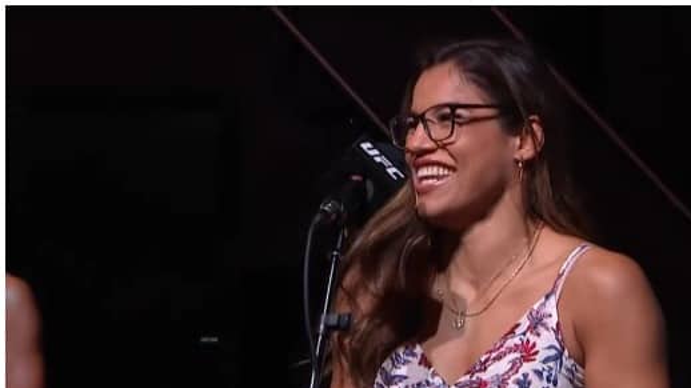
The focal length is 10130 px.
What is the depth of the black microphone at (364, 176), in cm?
1192.4
